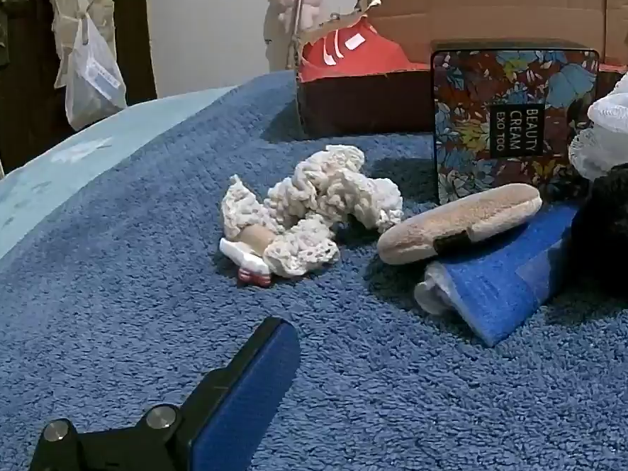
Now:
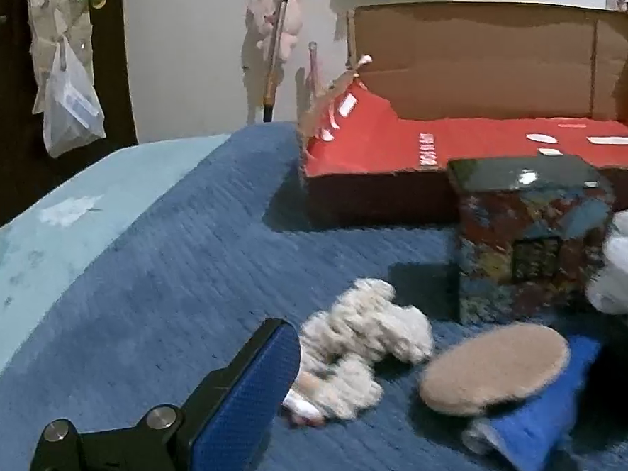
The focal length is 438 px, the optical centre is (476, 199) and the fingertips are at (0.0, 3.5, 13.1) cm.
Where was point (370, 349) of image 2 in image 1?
[330, 206]
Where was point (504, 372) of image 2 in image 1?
[464, 212]
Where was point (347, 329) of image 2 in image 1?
[309, 185]
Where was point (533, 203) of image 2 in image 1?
[510, 65]
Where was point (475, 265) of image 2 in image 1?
[452, 133]
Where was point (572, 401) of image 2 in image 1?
[548, 265]
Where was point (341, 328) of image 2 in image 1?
[303, 184]
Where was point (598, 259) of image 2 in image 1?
[583, 127]
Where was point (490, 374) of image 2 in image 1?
[448, 214]
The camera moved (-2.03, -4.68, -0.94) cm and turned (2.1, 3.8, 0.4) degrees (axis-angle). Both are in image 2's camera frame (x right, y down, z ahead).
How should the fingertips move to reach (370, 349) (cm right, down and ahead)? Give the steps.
In image 1: (330, 206)
Lens distortion: small
Corrected for the turn = (330, 206) rotated by (-2.1, -3.8, -0.4) degrees = (297, 224)
Parallax in y = 224 - 349 = -125 px
Pixels from centre = 224 - 199 = 25 px
Depth = (focal length * move down - pixels from centre * move ahead) / parallax = (438 * (-4.68) - 25 * (-0.94)) / (-125) = (-2049.84 - (-23.5)) / (-125) = -2026.34 / (-125) = 16.2 cm
Right of the camera ~ -4.2 cm
Down from the camera ~ 5.9 cm
From the fingertips = (right, down, depth) - fingertips = (-4.2, 5.9, 16.2) - (0.0, 3.5, 13.1) = (-4.2, 2.4, 3.1) cm
Would closing now pinch that exact spot? no
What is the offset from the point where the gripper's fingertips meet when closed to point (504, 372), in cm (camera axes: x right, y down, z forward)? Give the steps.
In image 1: (464, 212)
Lens distortion: small
Corrected for the turn = (464, 212) rotated by (-2.1, -3.8, -0.4) degrees = (435, 228)
Parallax in y = 228 - 372 = -144 px
Pixels from centre = 228 - 199 = 29 px
Depth = (focal length * move down - pixels from centre * move ahead) / parallax = (438 * (-4.68) - 29 * (-0.94)) / (-144) = (-2049.84 - (-27.26)) / (-144) = -2022.58 / (-144) = 14.0 cm
Right of the camera ~ 0.9 cm
Down from the camera ~ 5.9 cm
From the fingertips = (right, down, depth) - fingertips = (0.9, 5.9, 14.0) - (0.0, 3.5, 13.1) = (0.9, 2.4, 0.9) cm
Would closing now pinch that exact spot? no
